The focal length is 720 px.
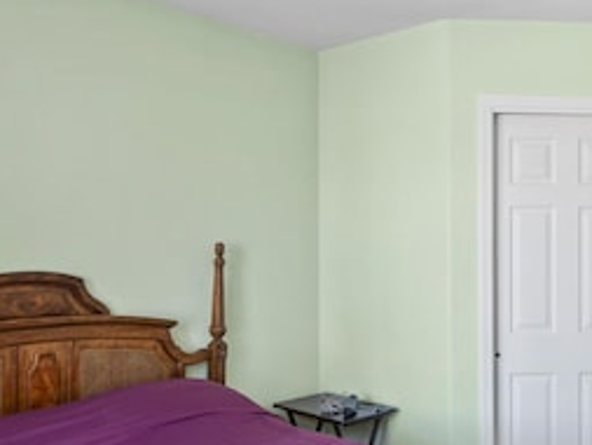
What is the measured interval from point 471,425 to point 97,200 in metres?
1.82

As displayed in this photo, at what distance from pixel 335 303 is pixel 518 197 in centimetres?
105

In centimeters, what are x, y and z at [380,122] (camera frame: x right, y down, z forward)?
(41, -47, 347)

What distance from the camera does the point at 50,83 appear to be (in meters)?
2.77

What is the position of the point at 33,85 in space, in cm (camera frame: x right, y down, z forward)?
(-92, -48, 273)

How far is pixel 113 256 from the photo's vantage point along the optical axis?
115 inches

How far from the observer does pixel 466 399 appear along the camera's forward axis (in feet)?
10.2

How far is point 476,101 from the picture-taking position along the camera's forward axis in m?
3.16

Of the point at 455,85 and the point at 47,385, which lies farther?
the point at 455,85

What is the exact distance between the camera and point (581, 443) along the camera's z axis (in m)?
3.14

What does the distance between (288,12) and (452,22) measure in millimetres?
714

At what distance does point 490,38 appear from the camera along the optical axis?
316cm

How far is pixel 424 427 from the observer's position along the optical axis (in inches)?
126

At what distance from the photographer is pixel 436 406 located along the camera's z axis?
316cm

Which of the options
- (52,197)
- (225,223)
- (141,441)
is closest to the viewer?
(141,441)

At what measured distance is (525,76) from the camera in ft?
10.4

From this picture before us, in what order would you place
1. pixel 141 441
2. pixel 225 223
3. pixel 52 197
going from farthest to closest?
pixel 225 223 > pixel 52 197 > pixel 141 441

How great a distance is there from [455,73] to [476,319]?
109 centimetres

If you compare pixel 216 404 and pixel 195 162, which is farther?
pixel 195 162

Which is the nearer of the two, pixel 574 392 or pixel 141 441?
pixel 141 441

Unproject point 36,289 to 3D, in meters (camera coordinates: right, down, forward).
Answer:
(-0.90, 0.24, 2.65)

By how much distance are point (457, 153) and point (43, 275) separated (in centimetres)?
174

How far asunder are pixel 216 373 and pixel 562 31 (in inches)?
84.1
